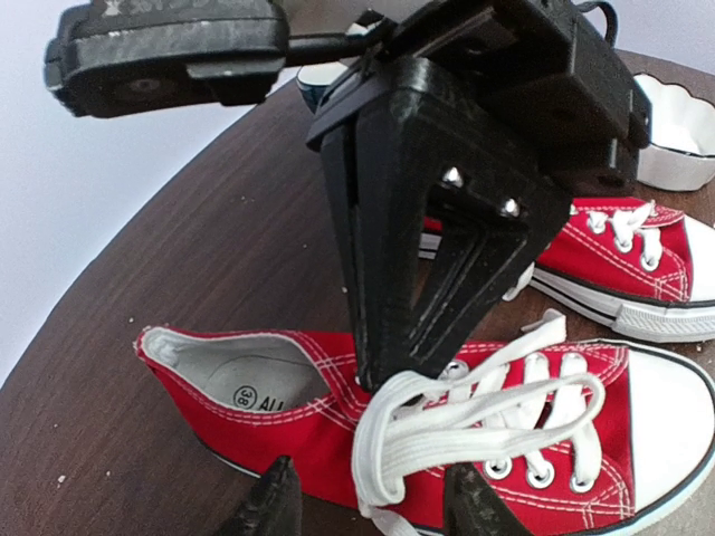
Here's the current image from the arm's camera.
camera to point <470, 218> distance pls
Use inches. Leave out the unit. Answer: 4.4
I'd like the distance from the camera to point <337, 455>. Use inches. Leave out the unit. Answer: 4.8
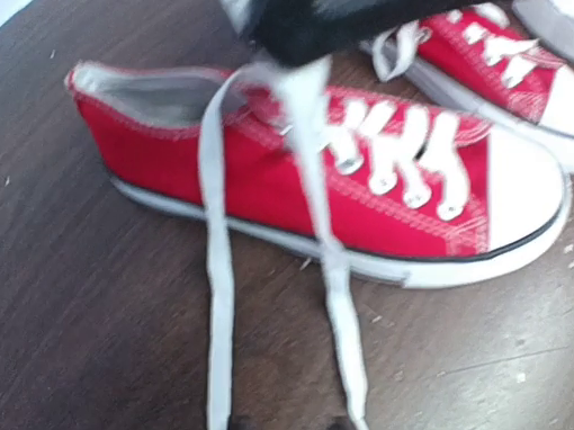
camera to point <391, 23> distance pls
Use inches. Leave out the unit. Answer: 2.9
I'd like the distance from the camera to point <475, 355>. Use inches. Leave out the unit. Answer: 6.5
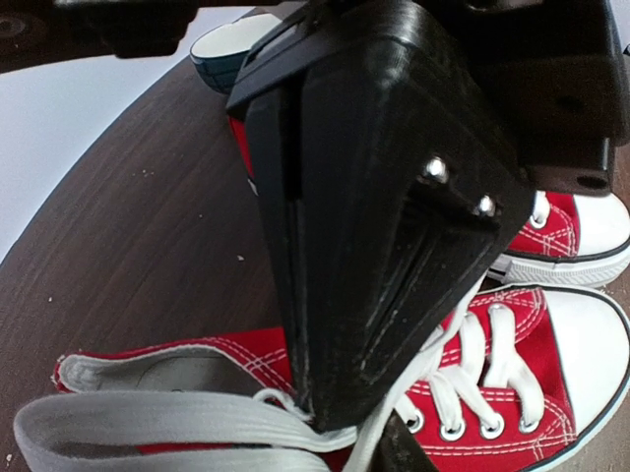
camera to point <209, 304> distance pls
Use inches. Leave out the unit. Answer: 7.5
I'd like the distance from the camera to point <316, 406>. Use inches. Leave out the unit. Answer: 2.7
